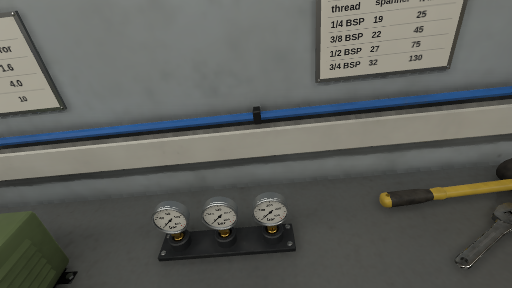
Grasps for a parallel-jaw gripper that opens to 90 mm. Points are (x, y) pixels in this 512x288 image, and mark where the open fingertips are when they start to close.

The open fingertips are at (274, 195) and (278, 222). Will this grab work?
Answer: Yes

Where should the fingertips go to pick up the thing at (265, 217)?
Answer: [[249, 210], [292, 211]]

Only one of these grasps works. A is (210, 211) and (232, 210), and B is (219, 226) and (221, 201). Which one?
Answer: B

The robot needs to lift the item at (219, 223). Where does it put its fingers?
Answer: [[199, 214], [241, 212]]

